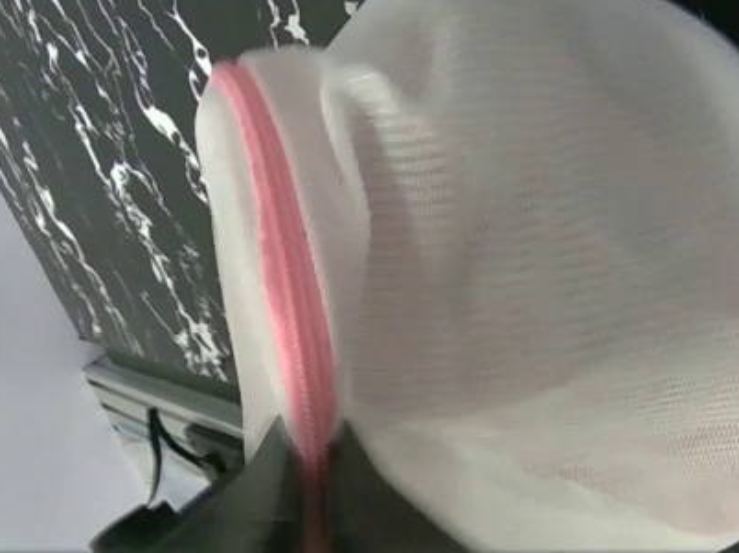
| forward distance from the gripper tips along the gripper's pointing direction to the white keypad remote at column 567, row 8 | no white keypad remote in this image |
